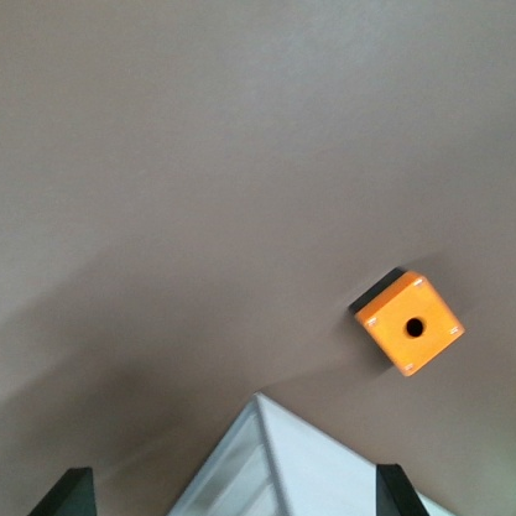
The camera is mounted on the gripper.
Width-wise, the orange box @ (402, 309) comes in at 3.0 in.
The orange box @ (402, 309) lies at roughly 18.5 in from the camera.
